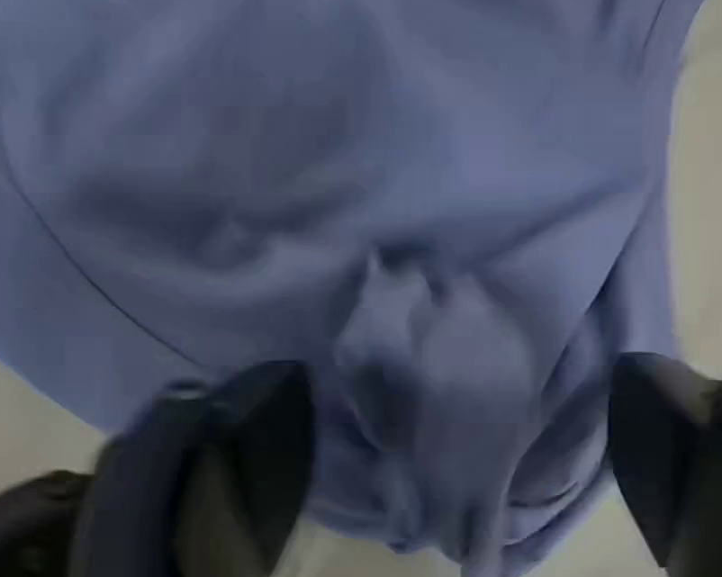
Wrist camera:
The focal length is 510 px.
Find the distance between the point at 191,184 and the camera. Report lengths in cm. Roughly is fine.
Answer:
19cm
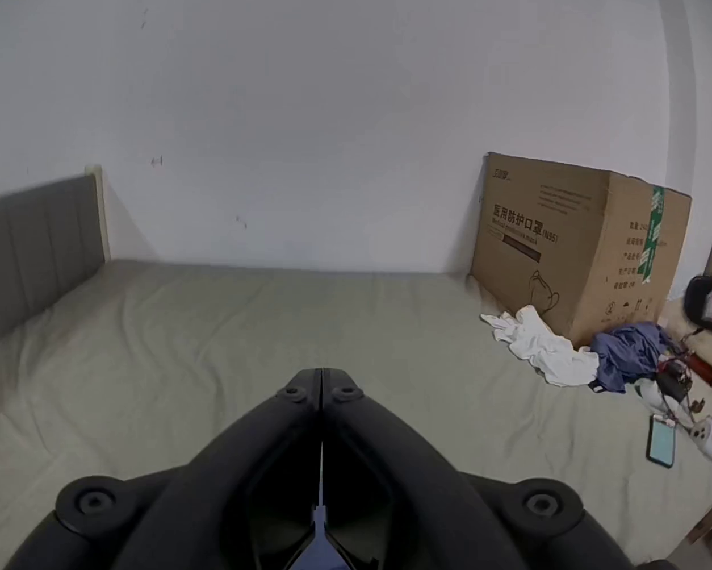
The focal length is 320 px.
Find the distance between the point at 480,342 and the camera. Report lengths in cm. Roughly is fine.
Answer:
83cm
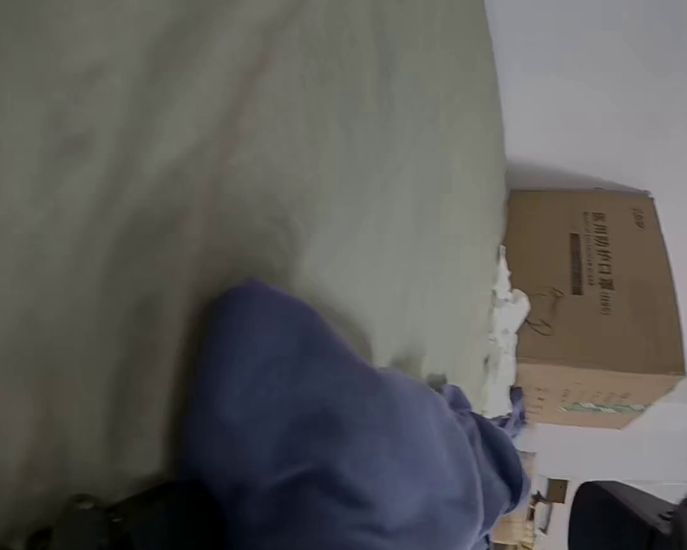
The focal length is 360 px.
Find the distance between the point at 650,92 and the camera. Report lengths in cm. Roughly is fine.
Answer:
60cm
